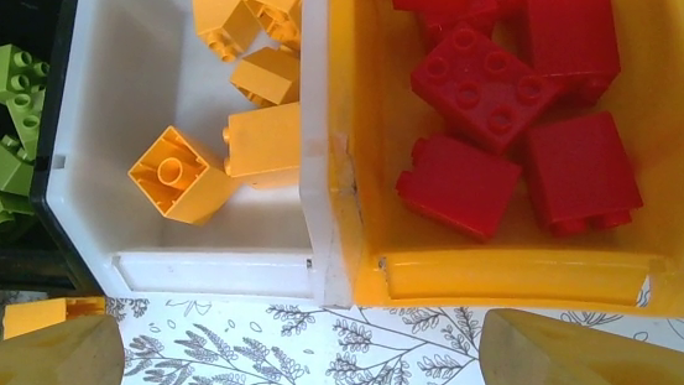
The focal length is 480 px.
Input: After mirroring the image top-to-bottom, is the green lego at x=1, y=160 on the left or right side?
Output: left
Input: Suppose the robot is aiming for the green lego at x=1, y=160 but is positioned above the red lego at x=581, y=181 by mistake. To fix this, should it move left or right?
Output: left
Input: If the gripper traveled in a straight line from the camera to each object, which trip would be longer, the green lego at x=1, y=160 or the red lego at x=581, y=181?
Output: the green lego
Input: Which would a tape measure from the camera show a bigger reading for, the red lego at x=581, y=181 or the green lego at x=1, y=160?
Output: the green lego
